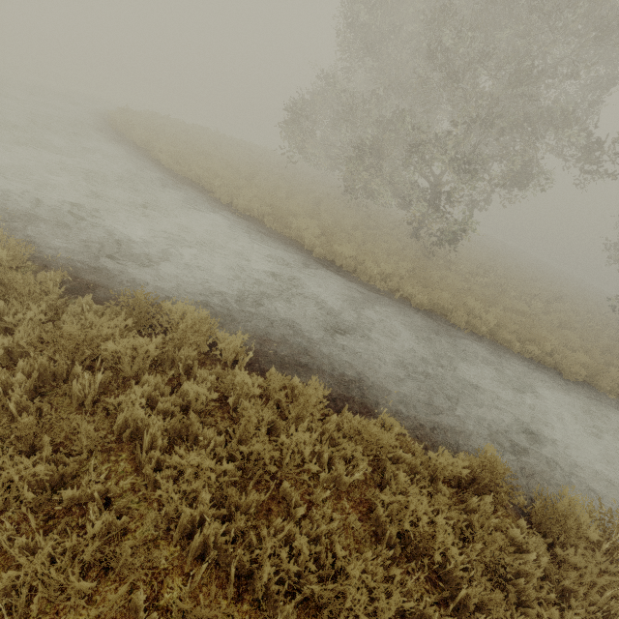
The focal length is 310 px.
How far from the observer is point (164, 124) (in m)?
19.9

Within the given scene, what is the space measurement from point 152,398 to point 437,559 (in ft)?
11.6

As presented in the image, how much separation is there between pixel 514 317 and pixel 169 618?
13833 mm

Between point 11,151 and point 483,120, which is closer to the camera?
point 11,151

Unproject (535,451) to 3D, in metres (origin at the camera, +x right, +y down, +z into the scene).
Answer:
(4.45, 2.79, 6.10)

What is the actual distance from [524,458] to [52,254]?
9.41m

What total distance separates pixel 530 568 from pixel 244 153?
25095 mm

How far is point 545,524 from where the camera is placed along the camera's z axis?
426 centimetres

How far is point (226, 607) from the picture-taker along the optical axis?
253 centimetres

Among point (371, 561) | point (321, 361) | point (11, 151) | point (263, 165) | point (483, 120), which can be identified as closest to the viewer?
point (371, 561)

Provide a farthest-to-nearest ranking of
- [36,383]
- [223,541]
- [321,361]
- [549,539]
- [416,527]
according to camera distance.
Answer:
[321,361], [549,539], [416,527], [36,383], [223,541]

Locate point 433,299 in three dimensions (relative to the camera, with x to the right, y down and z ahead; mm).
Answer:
(4182, -342, 10414)

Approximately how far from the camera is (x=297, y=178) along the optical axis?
22.8 m

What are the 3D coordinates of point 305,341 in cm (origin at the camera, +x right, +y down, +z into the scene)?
(-9, 66, 628)

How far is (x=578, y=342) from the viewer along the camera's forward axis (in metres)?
11.9

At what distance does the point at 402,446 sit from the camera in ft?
15.7

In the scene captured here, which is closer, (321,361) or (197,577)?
(197,577)

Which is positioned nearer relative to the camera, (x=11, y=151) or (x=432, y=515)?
(x=432, y=515)

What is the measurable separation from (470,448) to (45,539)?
5.74 metres

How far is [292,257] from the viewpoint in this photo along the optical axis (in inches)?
395

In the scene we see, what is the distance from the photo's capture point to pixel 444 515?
3.40 metres

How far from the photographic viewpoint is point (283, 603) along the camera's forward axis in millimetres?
2691
